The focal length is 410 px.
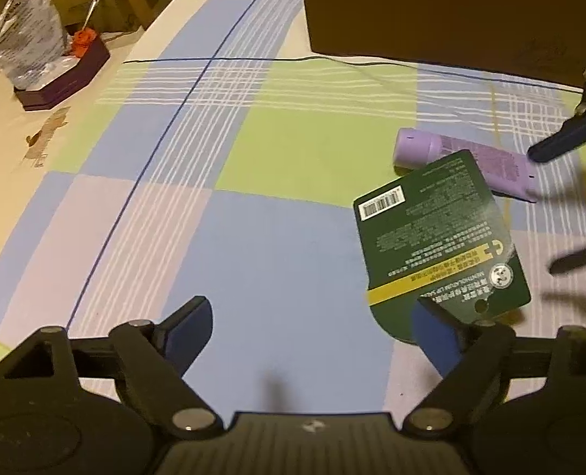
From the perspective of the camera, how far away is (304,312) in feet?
0.79

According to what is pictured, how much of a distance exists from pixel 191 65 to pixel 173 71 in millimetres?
21

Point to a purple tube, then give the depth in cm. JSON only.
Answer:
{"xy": [505, 169], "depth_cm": 25.8}

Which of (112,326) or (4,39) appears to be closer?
(112,326)

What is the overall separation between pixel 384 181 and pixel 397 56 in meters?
0.15

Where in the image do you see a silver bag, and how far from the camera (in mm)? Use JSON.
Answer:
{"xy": [28, 32], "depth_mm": 840}

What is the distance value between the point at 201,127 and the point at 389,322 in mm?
229

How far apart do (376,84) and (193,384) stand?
11.10 inches

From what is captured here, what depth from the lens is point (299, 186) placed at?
29.0cm

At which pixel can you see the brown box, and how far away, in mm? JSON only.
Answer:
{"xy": [473, 5], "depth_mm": 277}

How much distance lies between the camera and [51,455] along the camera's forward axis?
1.80 inches

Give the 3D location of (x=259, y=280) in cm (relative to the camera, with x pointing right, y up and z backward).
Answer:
(-2.1, -2.7, -25.6)

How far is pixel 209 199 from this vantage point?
297 millimetres

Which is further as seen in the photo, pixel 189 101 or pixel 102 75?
pixel 102 75

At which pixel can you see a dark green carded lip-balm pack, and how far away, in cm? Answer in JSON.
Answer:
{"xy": [435, 238], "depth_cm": 22.7}

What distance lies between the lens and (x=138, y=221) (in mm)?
295

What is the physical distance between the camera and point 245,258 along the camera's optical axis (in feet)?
0.87

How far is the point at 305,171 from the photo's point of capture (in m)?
0.30

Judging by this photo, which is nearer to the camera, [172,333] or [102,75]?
[172,333]

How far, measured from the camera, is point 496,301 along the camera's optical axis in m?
0.20

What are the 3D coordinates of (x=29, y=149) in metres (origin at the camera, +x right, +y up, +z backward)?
(-0.643, 0.197, -0.813)
